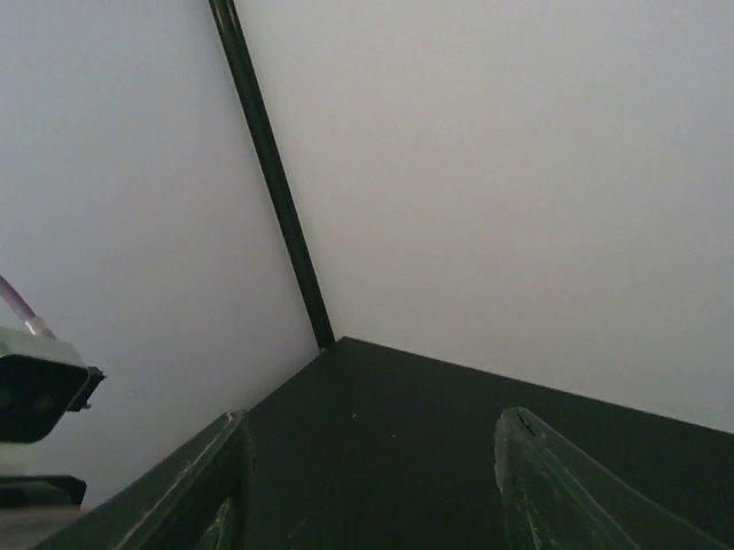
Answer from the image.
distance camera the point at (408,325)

It's roughly 834 mm from the lens.

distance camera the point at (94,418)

It's roughly 680 mm from the lens.

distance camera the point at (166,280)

It's roughly 743 mm from the lens.

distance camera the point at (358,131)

It's roughly 705 mm from the lens.

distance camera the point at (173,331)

It's roughly 759 mm from the lens.

